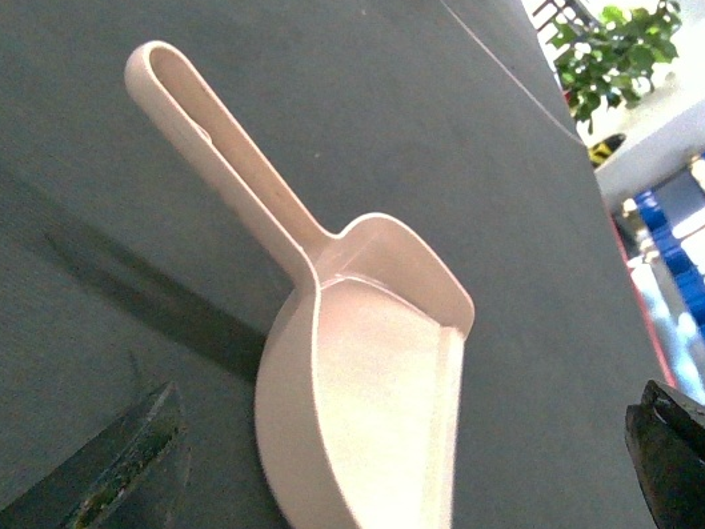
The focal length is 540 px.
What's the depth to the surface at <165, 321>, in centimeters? 27.6 cm, roughly.
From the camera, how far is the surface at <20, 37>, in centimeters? About 31.5 cm from the camera.
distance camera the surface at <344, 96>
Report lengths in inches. About 22.8 in from the camera.
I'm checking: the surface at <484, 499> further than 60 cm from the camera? no
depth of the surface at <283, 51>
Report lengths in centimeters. Looks like 54.0 cm.
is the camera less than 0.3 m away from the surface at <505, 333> no
